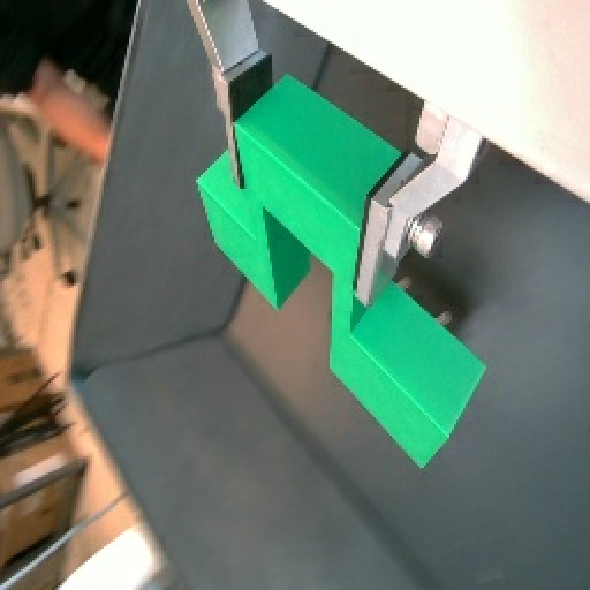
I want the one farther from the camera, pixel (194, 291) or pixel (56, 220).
When pixel (194, 291) and pixel (56, 220) are compared by camera distance, the farther is pixel (56, 220).
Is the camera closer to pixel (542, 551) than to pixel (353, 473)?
Yes.
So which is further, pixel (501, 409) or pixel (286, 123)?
Looking at pixel (501, 409) and pixel (286, 123), the one further back is pixel (501, 409).
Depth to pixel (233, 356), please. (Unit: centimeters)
The range from the camera to pixel (233, 356) is 54.6 cm.
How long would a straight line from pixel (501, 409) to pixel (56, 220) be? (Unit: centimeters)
Between pixel (501, 409) and pixel (56, 220), the distance is 256.5 cm.
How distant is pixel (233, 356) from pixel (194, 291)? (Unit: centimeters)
In the real scene, pixel (194, 291) and pixel (233, 356) are separated by 9.3 cm, point to point.
